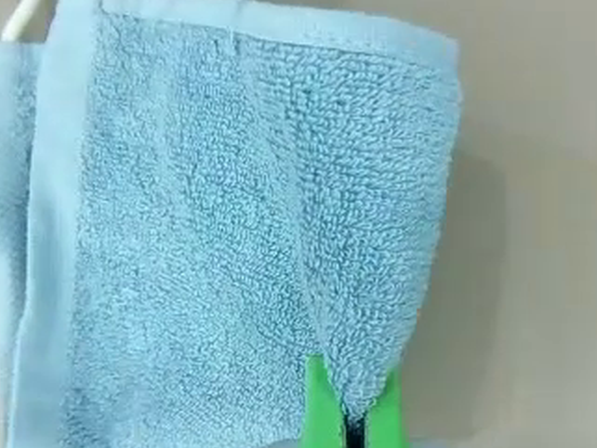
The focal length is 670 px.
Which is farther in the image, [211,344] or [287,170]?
[211,344]

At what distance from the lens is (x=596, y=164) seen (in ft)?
0.633

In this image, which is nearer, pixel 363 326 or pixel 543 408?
pixel 363 326

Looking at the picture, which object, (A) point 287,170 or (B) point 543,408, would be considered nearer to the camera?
(A) point 287,170

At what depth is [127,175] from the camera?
166 millimetres

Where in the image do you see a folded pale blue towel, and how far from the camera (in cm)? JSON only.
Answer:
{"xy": [214, 238], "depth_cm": 16.1}

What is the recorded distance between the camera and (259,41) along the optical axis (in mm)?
144

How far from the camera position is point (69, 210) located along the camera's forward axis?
17.4 centimetres

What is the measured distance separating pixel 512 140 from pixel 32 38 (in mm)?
165

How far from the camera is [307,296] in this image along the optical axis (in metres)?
0.153

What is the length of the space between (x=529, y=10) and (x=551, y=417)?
0.138 meters

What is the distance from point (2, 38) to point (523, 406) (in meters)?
0.224

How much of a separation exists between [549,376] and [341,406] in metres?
0.106

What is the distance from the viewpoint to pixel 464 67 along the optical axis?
0.194 m

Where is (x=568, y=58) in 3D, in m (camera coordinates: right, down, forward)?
(0.080, -0.050, 0.186)

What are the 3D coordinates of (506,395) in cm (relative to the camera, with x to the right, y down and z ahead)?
(7.2, 5.9, 22.0)

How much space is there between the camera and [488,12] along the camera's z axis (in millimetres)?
188

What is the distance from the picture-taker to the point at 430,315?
218 millimetres
